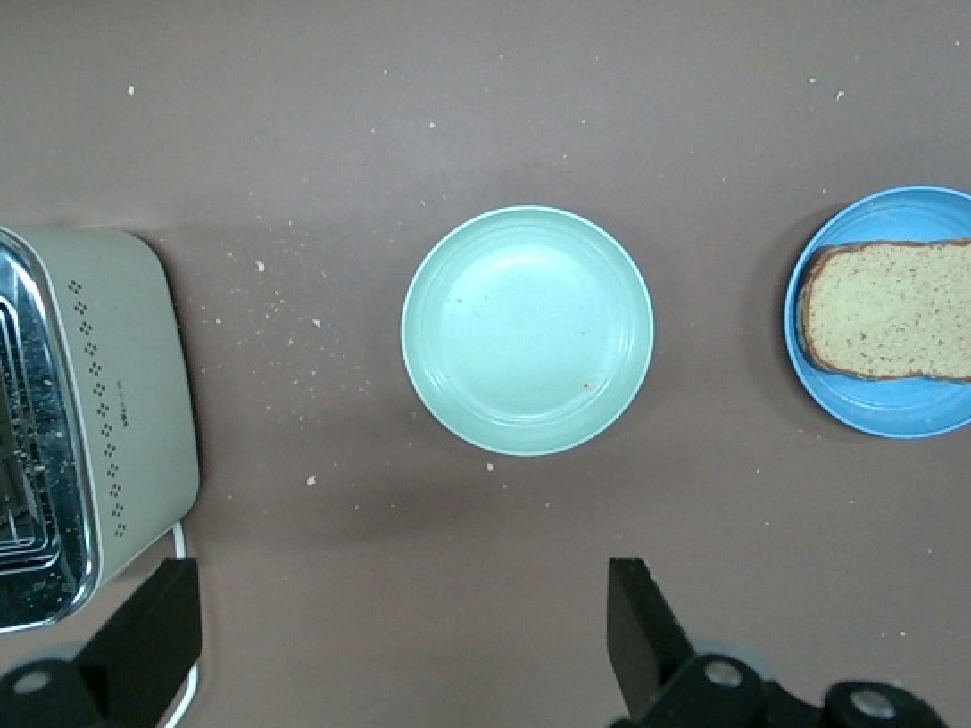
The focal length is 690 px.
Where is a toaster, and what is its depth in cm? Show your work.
Pixel: (38, 334)
Edge pixels: (35, 229), (35, 625)
Size in pixels = 625 - 229 = 396 px
Actual size: about 24.0 cm
Depth = focal length * actual size / size in pixels = 690 * 24.0 / 396 = 41.8 cm
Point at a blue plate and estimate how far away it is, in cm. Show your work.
Pixel: (914, 405)
Edge pixels: (899, 188), (899, 438)
Size in pixels = 438 - 188 = 250 px
Actual size: about 19.8 cm
Depth = focal length * actual size / size in pixels = 690 * 19.8 / 250 = 54.6 cm
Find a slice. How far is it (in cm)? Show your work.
Pixel: (891, 311)
Edge pixels: (890, 379), (895, 242)
Size in pixels = sqrt((895 - 890)^2 + (379 - 242)^2) = 137 px
Actual size: about 10.8 cm
Depth = focal length * actual size / size in pixels = 690 * 10.8 / 137 = 54.4 cm
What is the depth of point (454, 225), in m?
0.57
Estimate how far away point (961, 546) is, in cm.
57.3
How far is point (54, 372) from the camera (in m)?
0.40
